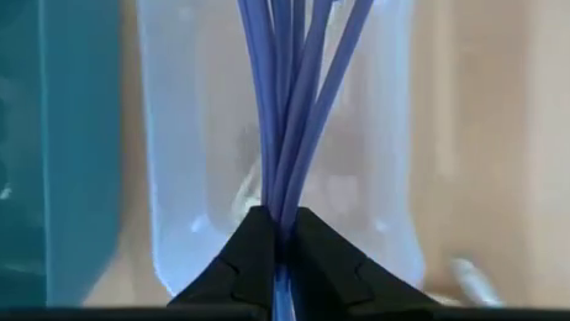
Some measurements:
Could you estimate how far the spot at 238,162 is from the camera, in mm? 283 millimeters
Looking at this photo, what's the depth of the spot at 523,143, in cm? 27.9 centimeters
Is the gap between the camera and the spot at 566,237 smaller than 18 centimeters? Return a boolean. false
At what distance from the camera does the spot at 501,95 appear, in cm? 27.6 centimeters
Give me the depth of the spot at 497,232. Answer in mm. 285 millimeters
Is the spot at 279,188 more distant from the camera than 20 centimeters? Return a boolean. false
